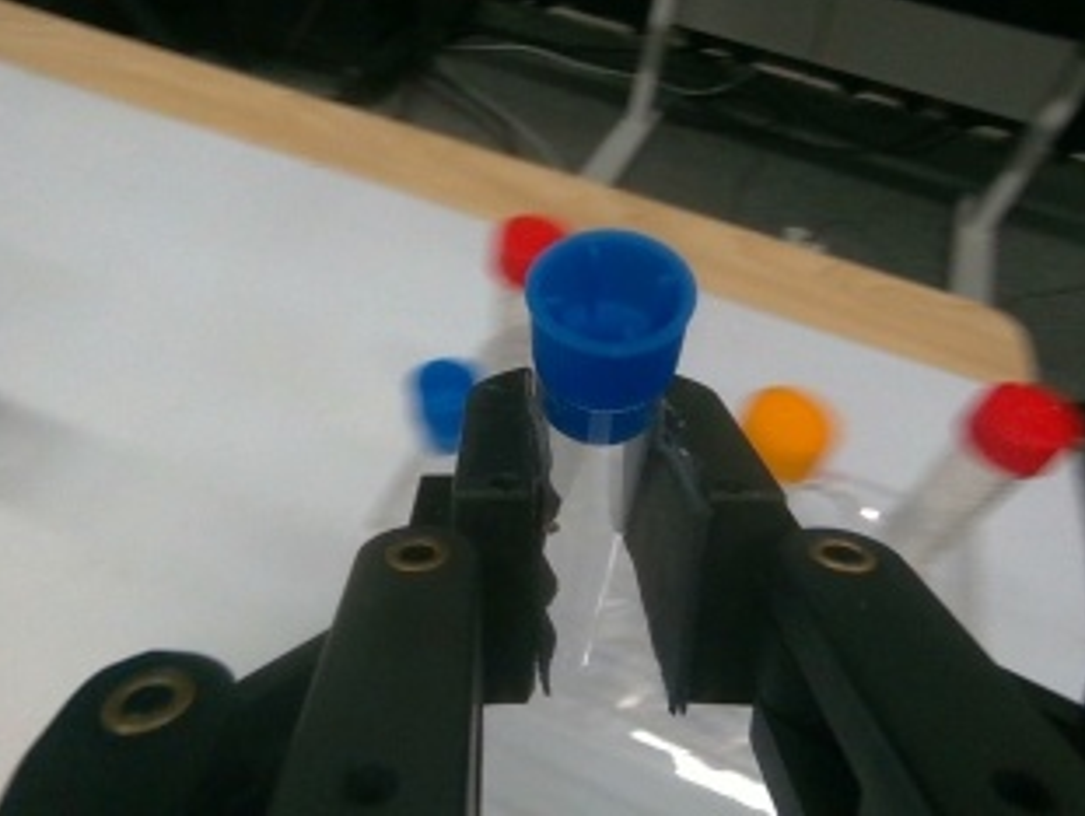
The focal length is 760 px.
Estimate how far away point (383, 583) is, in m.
0.064
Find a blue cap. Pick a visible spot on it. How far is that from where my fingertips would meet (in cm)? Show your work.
Where the fingertips would meet: at (569, 439), depth ≈ 11.2 cm
Blue cap: at (446, 376), depth ≈ 17.4 cm
Ahead = object depth − fingertip depth = 17.4 − 11.2 = 6.2 cm
Right of the fingertips ≈ -2.3 cm
Down from the fingertips ≈ -1.1 cm
Straight-line distance = √(ahead² + right² + down²) = √(6.2² + (-2.3)² + (-1.1)²) = 6.7 cm
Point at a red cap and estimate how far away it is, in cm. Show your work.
Location: (1027, 422)
Edges: (989, 461), (1056, 394)
Apparent span = √((1056 − 989)² + (461 − 394)²) = 95 px
Real span ≈ 2.2 cm
Depth = focal length × real span / apparent span = 760 × 2.2 / 95 = 17.6 cm
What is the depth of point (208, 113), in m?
0.489
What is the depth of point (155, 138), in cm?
42.9
